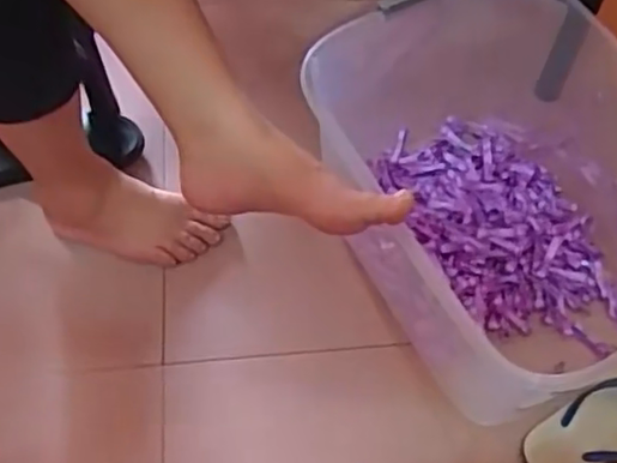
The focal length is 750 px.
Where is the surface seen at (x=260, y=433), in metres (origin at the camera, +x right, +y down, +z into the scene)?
(-0.058, 0.245, 0.900)

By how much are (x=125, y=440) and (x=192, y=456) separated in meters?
0.082

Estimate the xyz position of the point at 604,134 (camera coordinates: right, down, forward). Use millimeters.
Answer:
(427, -139, 1062)

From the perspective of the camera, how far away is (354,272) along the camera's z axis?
0.967 metres

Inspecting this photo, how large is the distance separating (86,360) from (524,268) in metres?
0.552

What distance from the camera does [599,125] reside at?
3.476ft

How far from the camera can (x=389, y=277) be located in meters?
0.931

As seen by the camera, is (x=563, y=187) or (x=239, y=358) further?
(x=563, y=187)

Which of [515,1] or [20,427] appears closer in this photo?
[20,427]

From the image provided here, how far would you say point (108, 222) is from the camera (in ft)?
3.147

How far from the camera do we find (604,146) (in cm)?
107.0

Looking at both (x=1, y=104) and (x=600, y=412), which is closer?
(x=1, y=104)

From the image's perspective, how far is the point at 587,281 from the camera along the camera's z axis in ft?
3.077

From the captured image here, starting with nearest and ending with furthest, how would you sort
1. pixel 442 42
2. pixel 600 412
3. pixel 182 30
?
pixel 182 30
pixel 600 412
pixel 442 42

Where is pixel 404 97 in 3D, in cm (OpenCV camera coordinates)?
(15.6, -21.6, 121.3)

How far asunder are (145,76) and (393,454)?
1.690 ft

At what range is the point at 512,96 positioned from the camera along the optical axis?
3.663 ft

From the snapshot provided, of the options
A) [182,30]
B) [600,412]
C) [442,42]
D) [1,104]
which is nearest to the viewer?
[182,30]

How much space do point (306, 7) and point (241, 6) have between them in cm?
10.9

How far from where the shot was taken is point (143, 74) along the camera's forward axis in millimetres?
667

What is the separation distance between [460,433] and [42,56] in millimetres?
604

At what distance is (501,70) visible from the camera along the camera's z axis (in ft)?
3.598

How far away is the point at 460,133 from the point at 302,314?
1.119ft
